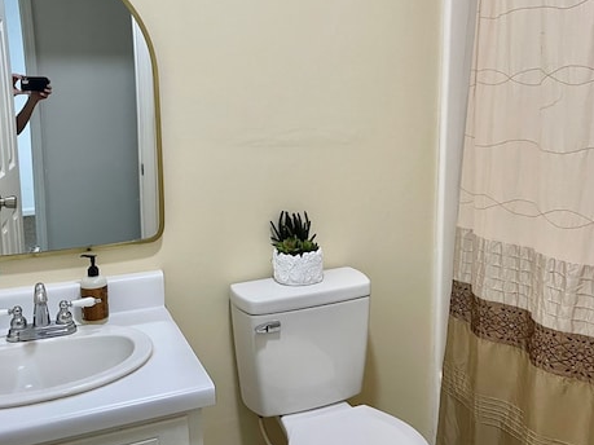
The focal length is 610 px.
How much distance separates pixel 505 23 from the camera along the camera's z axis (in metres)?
1.76

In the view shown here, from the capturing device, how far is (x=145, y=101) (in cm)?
164

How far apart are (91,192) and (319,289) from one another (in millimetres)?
683

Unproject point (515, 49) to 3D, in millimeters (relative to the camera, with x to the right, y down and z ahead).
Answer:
(629, -497, 1734)

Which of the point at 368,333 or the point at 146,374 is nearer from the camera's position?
the point at 146,374

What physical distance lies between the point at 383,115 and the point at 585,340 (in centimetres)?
88

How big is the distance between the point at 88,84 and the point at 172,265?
0.54 meters

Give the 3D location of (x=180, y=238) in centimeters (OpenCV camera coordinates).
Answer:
(-33, 5, 176)

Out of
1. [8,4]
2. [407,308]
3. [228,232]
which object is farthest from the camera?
[407,308]

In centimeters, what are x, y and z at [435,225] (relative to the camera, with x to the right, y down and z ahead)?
(48, 1, 211)

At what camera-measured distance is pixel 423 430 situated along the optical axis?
228cm

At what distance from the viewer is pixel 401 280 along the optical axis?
2.10m

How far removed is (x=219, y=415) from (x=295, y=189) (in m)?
0.74

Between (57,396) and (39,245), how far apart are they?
0.52 m

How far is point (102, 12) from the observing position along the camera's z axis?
156 centimetres

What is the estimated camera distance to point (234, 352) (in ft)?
6.19

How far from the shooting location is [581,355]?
5.28 ft

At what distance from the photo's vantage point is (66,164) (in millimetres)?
1600

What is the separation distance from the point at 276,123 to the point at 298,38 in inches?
10.2

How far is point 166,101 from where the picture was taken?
1662mm

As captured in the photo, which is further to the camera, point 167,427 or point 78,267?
point 78,267

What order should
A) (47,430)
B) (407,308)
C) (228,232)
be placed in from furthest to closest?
(407,308) > (228,232) > (47,430)

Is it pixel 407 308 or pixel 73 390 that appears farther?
pixel 407 308
